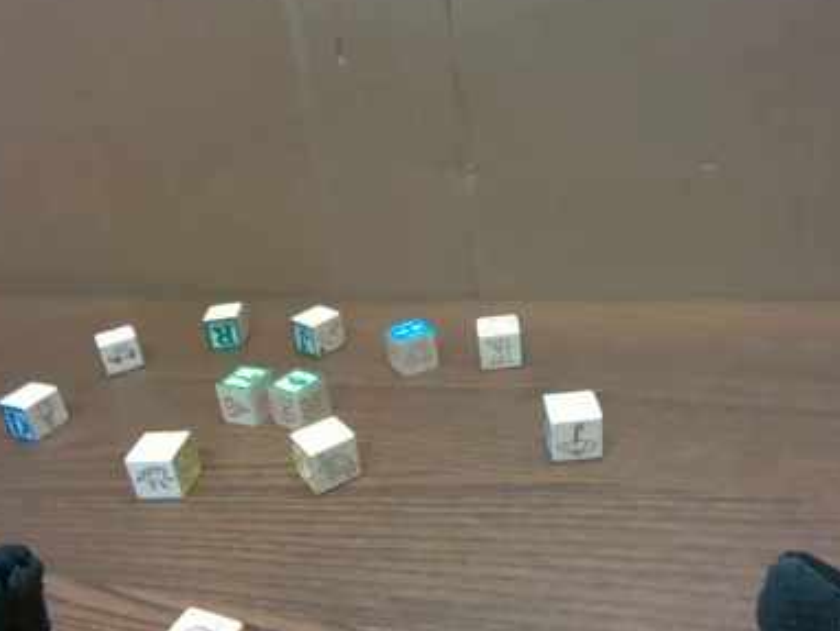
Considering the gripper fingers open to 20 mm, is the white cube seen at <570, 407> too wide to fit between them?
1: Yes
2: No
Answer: 1
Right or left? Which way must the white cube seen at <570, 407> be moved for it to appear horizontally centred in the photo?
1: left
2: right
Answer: 1
